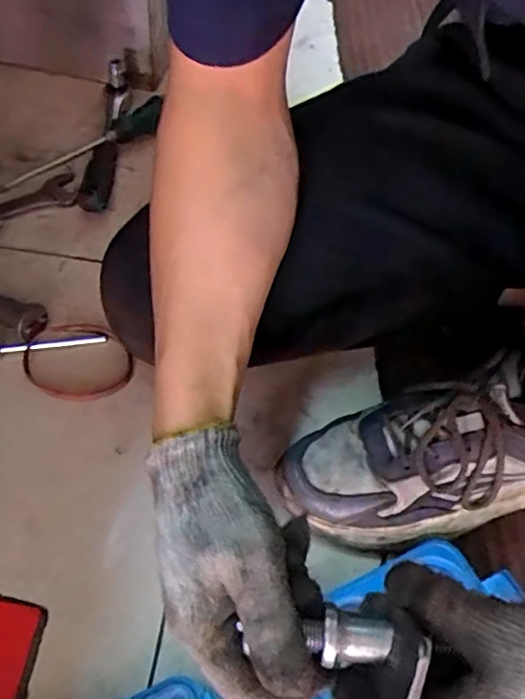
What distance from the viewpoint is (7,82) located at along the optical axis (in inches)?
29.37

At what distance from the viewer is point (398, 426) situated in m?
0.422

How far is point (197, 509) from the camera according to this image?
0.282m

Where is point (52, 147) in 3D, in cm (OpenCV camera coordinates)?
(-22.8, -21.6, 65.0)

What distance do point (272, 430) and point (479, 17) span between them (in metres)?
0.305

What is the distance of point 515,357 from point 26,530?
37.0 centimetres

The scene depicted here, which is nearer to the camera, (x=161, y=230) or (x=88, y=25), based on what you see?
(x=161, y=230)

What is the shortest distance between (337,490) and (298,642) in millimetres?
167

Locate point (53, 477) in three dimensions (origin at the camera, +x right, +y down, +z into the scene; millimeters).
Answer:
(-167, 102, 451)

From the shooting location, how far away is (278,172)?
0.369 metres

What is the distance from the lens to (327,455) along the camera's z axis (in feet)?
1.401

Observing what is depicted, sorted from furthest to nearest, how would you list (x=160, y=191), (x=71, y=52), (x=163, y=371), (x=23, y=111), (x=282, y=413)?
(x=71, y=52), (x=23, y=111), (x=282, y=413), (x=160, y=191), (x=163, y=371)

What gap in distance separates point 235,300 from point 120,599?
23.3 centimetres

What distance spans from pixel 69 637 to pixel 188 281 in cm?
25.9

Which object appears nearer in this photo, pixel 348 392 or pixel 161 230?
pixel 161 230

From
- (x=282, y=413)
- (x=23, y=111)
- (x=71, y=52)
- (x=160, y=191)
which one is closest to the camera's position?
(x=160, y=191)

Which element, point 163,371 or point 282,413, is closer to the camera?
point 163,371

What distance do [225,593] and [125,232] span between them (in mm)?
288

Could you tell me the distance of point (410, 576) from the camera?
11.21 inches

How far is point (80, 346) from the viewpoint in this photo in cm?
52.1

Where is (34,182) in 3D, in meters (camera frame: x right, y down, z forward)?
(-0.233, -0.168, 0.606)

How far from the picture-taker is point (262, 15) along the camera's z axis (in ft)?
1.080

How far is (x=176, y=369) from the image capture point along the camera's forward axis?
1.049 feet
